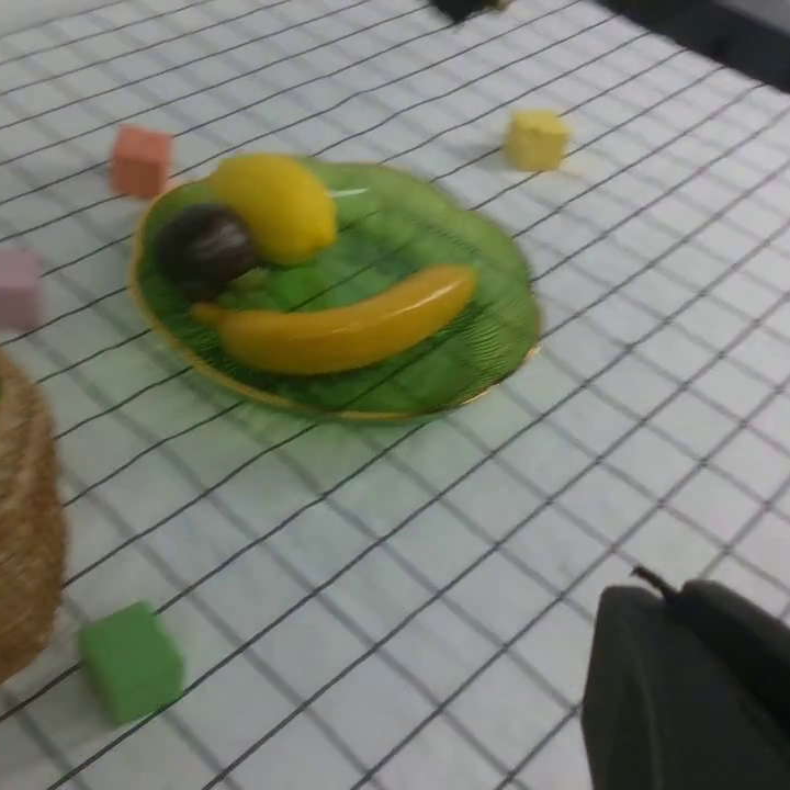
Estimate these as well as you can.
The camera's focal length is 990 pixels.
What size is the lemon seen at (263,184) along its longest edge? Tell me briefly.
=> Judging from the image, the lemon seen at (263,184) is about 78 millimetres long.
The mangosteen seen at (205,248) less wide than 20 millimetres? (yes/no)
=> No.
Quick one: is the lemon seen at (263,184) under 30 millimetres wide? (yes/no)
=> No.
What depth does the camera see the lemon seen at (263,184) at? Tell me briefly.
=> The depth of the lemon seen at (263,184) is 614 millimetres.
